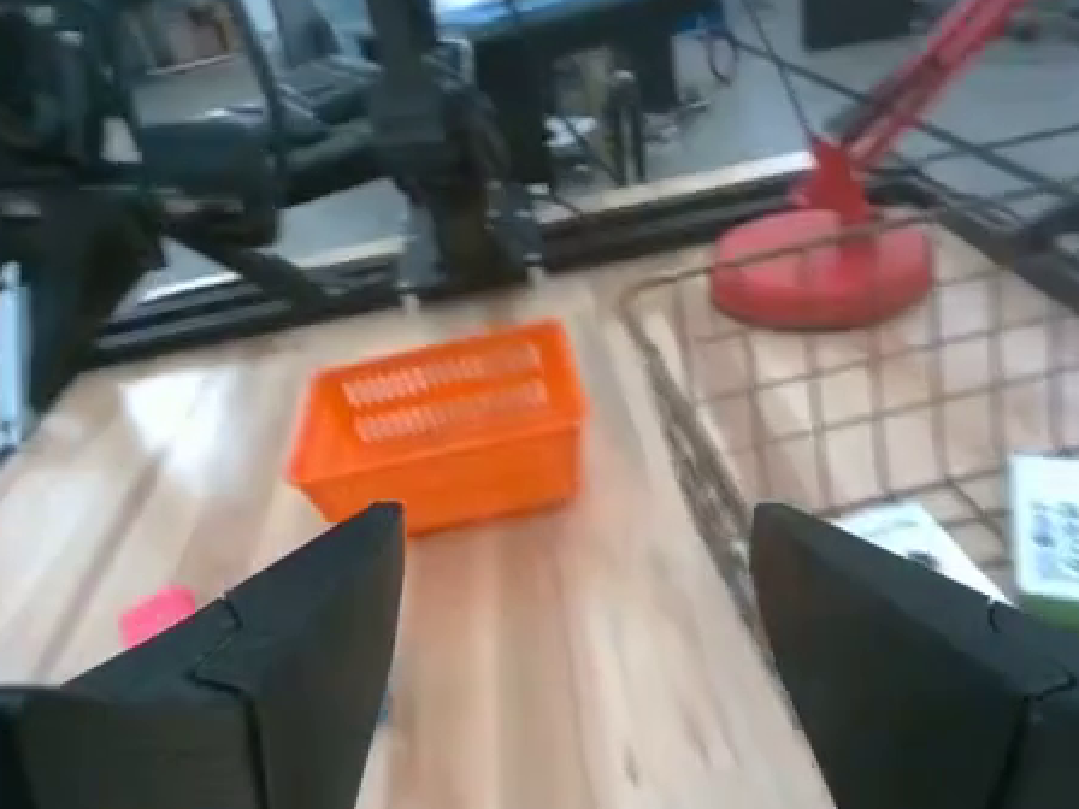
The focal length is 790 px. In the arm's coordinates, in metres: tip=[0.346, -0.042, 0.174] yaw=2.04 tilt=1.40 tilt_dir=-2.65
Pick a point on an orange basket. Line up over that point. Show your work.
Orange basket: pixel (441, 427)
Where the gripper would land: below the image
Gap right in the image ≈ -0.080 m
Gap up in the image ≈ 0.323 m
Image right, in the arm's axes = (cos(yaw), sin(yaw)) = (cos(2.04), sin(2.04)) = (-0.452, 0.892)
Image up, in the arm's axes = (-sin(yaw), cos(yaw)) = (-0.892, -0.452)
Move = gap right × image right + gap up × image up = -0.080 × (-0.452, 0.892) + 0.323 × (-0.892, -0.452) = (-0.252, -0.217) m
Target = tip + move = (0.346, -0.042) + (-0.252, -0.217) = (0.094, -0.259) m
Length of the move = √((-0.252)² + (-0.217)²) = 0.333 m
Lined up already (within 0.02 m)? 0.333 ≥ 0.02, so no
